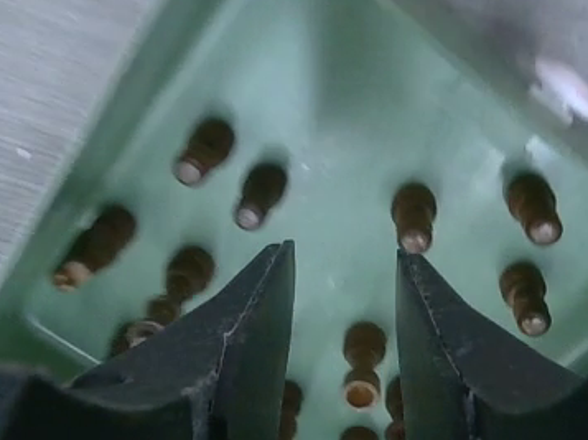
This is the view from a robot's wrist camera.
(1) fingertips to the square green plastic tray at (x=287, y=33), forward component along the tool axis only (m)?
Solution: 0.082 m
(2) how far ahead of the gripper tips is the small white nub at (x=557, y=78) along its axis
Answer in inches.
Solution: 1.9 in
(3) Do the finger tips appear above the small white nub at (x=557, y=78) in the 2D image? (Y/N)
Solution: N
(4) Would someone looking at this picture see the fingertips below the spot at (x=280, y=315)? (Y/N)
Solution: N
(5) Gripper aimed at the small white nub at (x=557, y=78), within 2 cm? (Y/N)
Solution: N
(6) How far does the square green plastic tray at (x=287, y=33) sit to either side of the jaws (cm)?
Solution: 1.8 cm to the left
